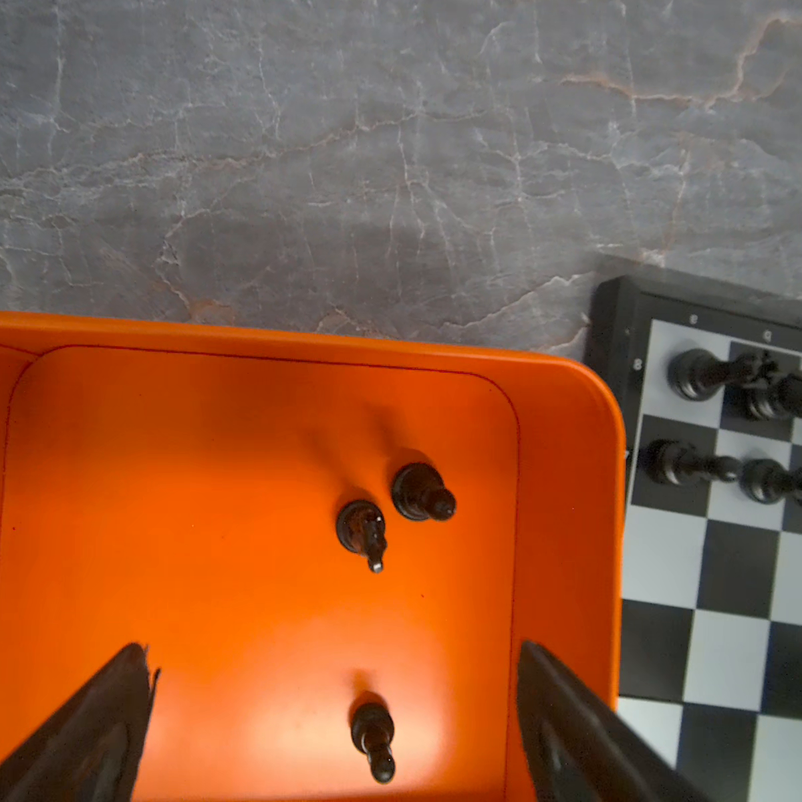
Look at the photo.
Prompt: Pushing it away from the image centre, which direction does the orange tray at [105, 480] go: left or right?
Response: left

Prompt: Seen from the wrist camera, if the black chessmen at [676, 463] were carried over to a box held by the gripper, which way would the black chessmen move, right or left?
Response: left

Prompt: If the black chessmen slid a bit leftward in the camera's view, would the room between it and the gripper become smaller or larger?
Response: smaller

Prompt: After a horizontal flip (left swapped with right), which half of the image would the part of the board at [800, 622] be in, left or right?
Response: left

